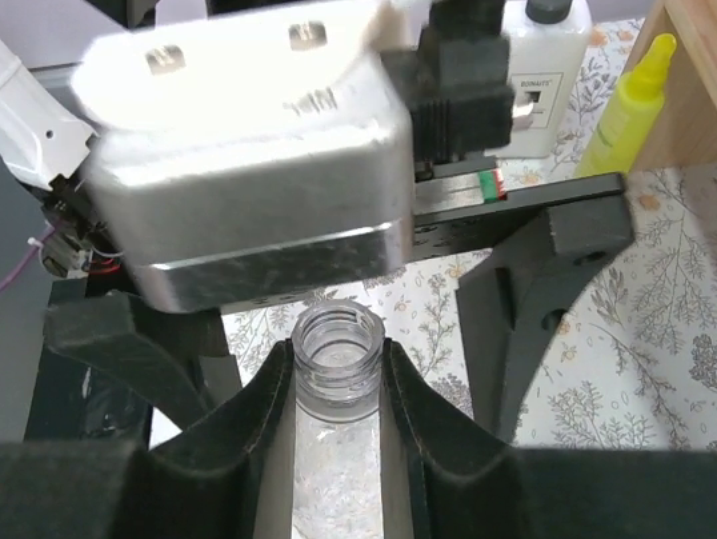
(1) Along the viewing direction, how far away is the surface at (408,168)? Measure in mm.
Solution: Its depth is about 71 mm.
(2) Which is further into the scene, the surface at (273,40) or the surface at (568,323)?
Solution: The surface at (568,323) is the more distant one.
(3) Say the depth of the surface at (511,176). Measure in mm.
Solution: About 575 mm from the camera.
(4) how much further back is the surface at (716,199) compared to the surface at (233,59)
Measure in mm.
Solution: It's 465 mm farther away.
